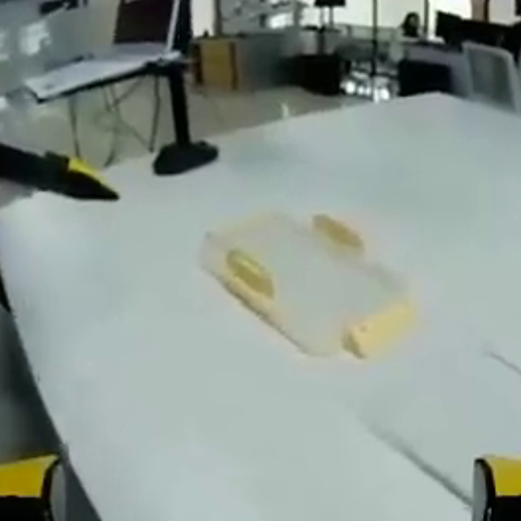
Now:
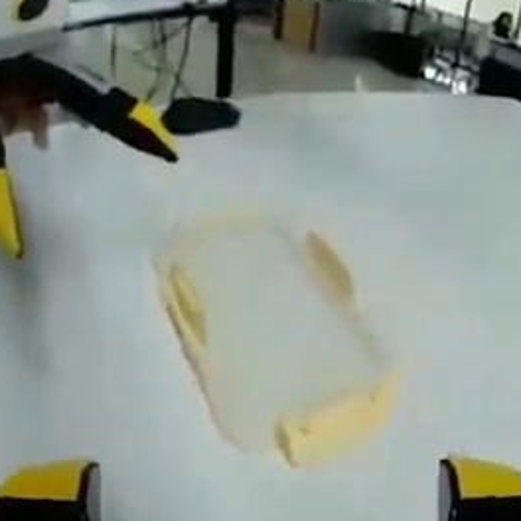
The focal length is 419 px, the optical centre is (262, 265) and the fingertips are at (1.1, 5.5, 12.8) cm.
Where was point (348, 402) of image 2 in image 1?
[389, 313]
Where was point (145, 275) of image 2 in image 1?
[195, 269]
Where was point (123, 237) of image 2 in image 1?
[168, 251]
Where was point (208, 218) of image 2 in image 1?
[231, 225]
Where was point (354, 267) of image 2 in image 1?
[361, 232]
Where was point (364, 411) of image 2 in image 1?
[401, 317]
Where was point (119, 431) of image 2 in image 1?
[221, 366]
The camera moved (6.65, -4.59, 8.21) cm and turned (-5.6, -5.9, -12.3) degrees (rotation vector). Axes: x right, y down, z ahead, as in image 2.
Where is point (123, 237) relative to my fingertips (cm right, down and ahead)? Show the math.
Match in image 1: (168, 251)
Lens distortion: small
Corrected for the turn = (168, 251) rotated by (5.6, 5.9, 12.3) degrees = (221, 196)
Shift in x = 221 - 123 = 98 px
Pixels from centre = 221 - 262 = -41 px
Depth = (focal length * move right - pixels from centre * move ahead) / shift = (419 * 6.65 - (-41) * 8.21) / 98 = (2786.35 - (-336.61)) / 98 = 3122.96 / 98 = 31.9 cm
Right of the camera ≈ -11.1 cm
Down from the camera ≈ -2.2 cm
Offset = (right, down, depth) - fingertips = (-11.1, -2.2, 31.9) - (1.1, 5.5, 12.8) = (-12.2, -7.7, 19.1) cm
Would closing now pinch that exact spot? no
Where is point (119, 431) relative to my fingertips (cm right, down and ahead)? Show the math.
Match in image 1: (221, 366)
Lens distortion: too large to triangulate
Estimated depth ≈ 19.0 cm
Right of the camera ≈ -7.2 cm
Down from the camera ≈ 8.3 cm
Offset = (right, down, depth) - fingertips = (-7.2, 8.3, 19.0) - (1.1, 5.5, 12.8) = (-8.3, 2.8, 6.2) cm
Would closing now pinch that exact spot? no
